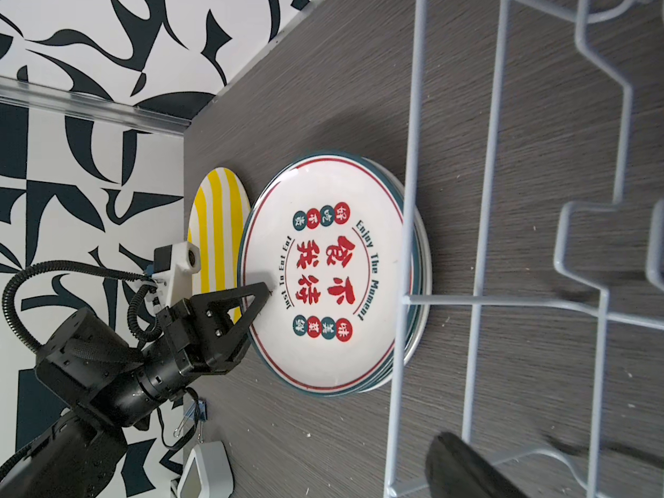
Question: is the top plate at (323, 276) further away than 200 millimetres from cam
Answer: Yes

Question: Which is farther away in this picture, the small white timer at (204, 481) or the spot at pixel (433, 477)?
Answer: The small white timer at (204, 481)

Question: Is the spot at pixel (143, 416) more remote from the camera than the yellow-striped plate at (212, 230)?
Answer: No

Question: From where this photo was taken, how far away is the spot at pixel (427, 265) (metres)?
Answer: Approx. 0.280 metres

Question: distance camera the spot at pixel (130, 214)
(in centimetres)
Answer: Approx. 70.5 centimetres

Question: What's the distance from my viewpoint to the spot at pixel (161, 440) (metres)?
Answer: Approx. 0.727 metres

